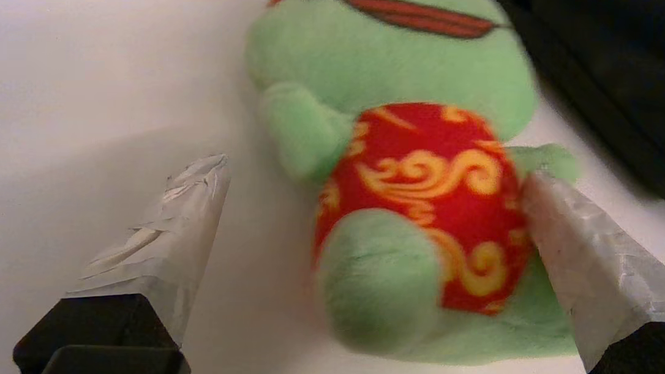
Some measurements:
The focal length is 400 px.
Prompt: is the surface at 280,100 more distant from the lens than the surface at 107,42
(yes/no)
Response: No.

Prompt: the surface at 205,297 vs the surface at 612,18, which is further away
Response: The surface at 612,18.

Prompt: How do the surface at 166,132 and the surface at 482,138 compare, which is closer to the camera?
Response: The surface at 482,138.

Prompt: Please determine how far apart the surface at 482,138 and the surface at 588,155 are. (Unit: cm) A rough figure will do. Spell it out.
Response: Nineteen centimetres.

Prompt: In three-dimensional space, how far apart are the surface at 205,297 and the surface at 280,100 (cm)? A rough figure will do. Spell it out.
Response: Eight centimetres.

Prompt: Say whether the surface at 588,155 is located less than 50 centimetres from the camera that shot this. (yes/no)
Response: Yes.

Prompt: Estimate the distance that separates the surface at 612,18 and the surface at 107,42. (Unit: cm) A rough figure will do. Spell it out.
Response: Thirty-two centimetres.

